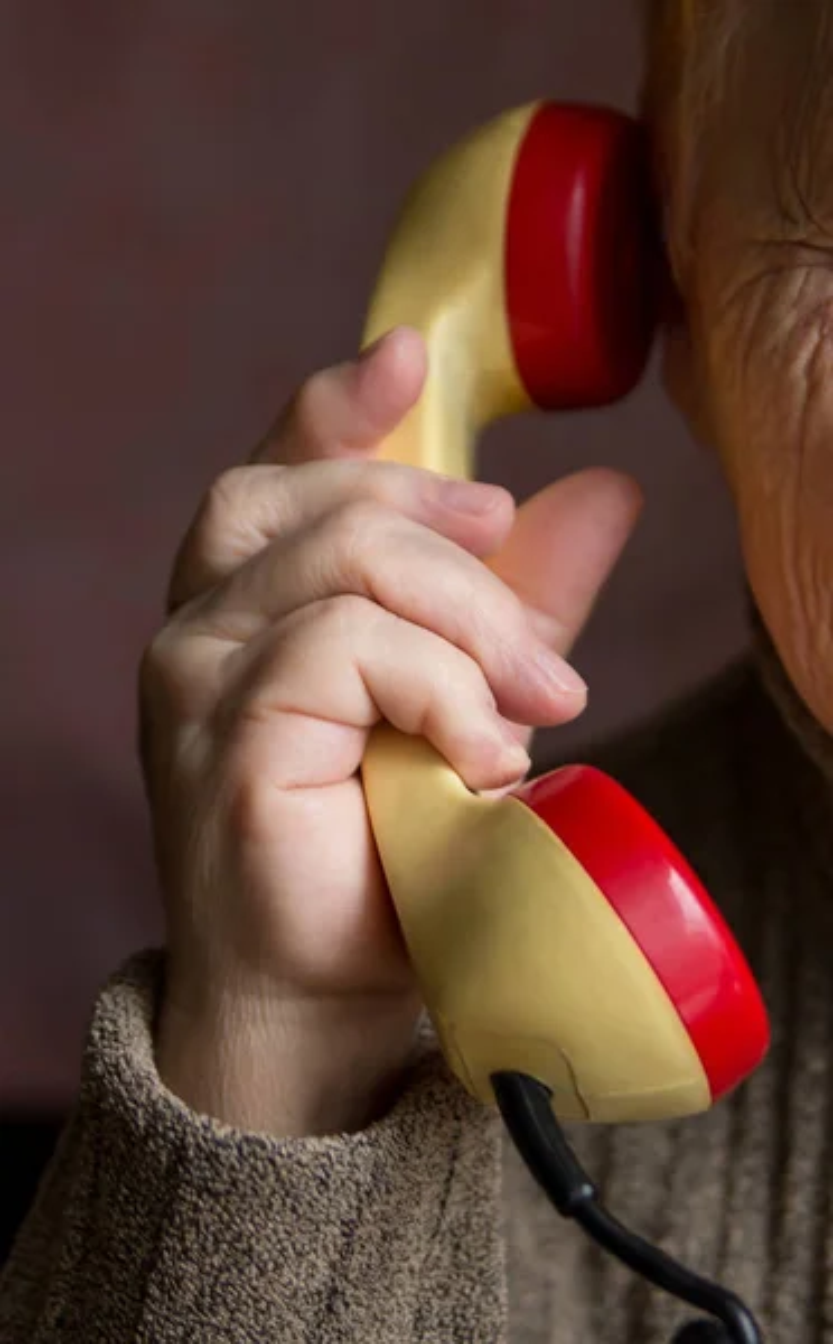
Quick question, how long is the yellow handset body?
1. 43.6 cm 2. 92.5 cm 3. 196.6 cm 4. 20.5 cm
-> 4
